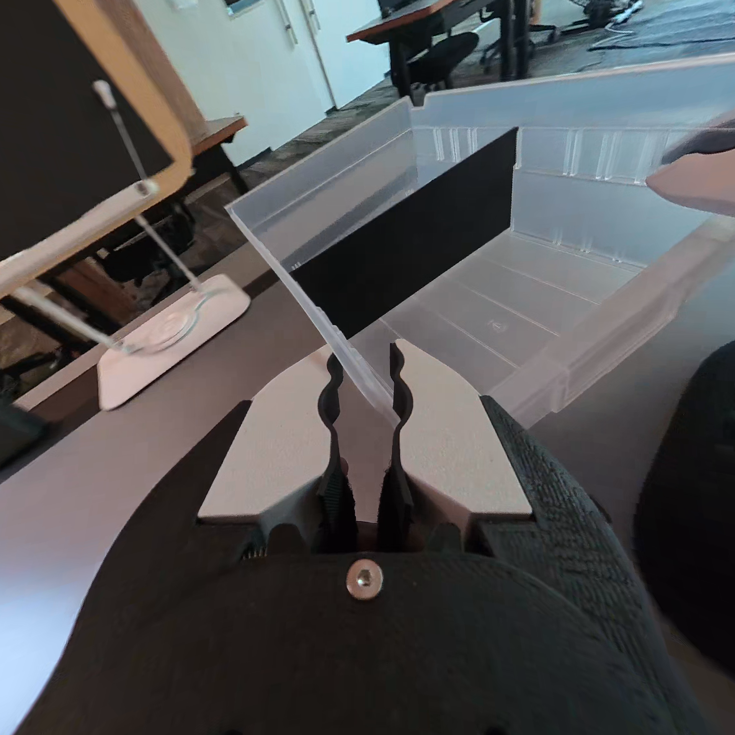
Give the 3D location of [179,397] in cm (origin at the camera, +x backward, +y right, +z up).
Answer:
(-35.3, -21.5, -3.5)

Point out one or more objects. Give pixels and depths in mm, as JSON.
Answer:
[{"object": "black divider", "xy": [405, 246], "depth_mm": 230}]

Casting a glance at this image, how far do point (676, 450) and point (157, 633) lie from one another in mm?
227

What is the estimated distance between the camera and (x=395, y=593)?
48 millimetres

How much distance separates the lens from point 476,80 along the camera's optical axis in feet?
9.798

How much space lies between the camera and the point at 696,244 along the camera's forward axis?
14.0 cm

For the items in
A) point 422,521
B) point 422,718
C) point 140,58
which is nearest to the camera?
point 422,718

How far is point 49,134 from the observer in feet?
0.954

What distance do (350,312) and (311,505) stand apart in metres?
0.188

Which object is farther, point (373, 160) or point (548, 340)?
point (373, 160)

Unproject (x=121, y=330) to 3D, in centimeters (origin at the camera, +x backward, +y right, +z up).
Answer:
(-51.6, -41.1, 6.1)

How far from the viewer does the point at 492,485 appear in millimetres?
68

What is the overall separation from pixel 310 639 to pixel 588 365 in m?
0.150

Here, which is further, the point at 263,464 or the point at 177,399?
the point at 177,399

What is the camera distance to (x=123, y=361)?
0.441m

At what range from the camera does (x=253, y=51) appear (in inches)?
136.78

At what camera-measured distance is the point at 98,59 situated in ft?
0.965

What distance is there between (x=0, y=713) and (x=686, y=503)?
0.434m
